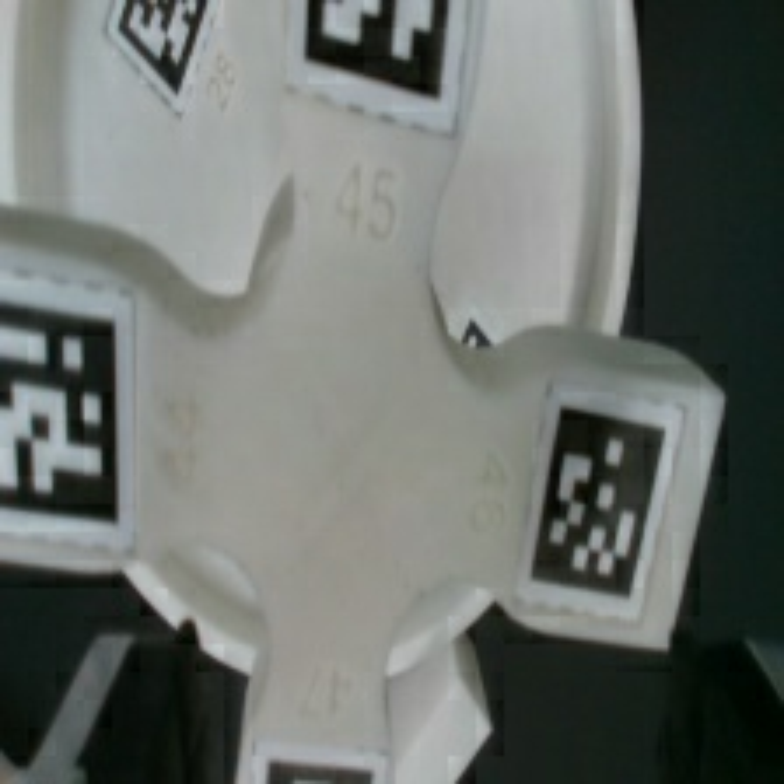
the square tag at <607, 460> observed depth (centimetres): 10
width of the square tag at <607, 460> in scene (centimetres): 2
